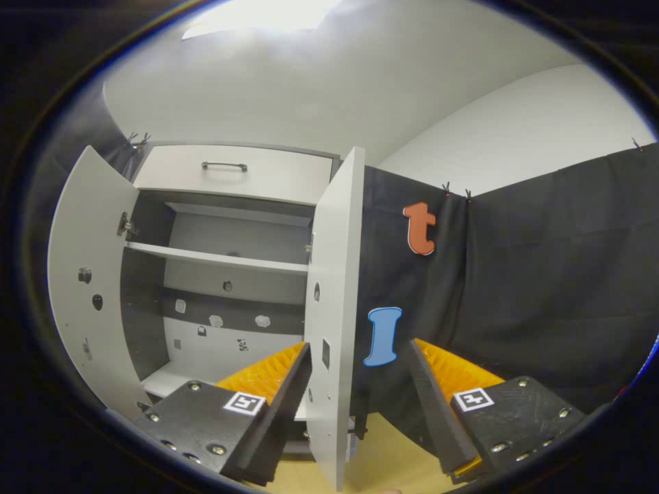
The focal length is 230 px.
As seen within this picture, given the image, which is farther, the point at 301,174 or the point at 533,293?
the point at 533,293

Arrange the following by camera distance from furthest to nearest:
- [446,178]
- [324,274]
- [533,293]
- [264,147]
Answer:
[446,178], [533,293], [264,147], [324,274]

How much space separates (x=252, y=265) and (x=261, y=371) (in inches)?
12.43

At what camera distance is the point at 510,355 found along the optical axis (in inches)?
20.15

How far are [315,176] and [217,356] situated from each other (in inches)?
26.80

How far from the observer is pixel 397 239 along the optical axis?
832 millimetres

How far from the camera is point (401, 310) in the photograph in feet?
2.582

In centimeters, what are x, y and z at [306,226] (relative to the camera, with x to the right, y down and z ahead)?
(-7.4, -7.6, 69.4)

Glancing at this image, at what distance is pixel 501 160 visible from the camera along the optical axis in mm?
873

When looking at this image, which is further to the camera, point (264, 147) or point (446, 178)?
point (446, 178)

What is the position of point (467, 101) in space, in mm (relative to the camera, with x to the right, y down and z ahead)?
(1068, -1389, 1147)

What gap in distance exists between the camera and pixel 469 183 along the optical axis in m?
1.066

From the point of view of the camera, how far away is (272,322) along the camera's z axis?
2.119 feet

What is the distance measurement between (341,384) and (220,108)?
230.7 cm

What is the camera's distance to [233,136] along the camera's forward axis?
192.1cm

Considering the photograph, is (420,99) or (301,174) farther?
(420,99)

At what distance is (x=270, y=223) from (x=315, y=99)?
152.8 centimetres

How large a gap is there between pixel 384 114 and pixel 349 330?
2.022 metres

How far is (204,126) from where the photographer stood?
1678mm

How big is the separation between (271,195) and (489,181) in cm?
115.5

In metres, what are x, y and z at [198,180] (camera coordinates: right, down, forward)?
(-0.289, -0.161, 0.396)

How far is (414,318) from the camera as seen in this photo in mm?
794

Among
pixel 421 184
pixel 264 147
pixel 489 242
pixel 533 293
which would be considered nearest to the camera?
pixel 264 147
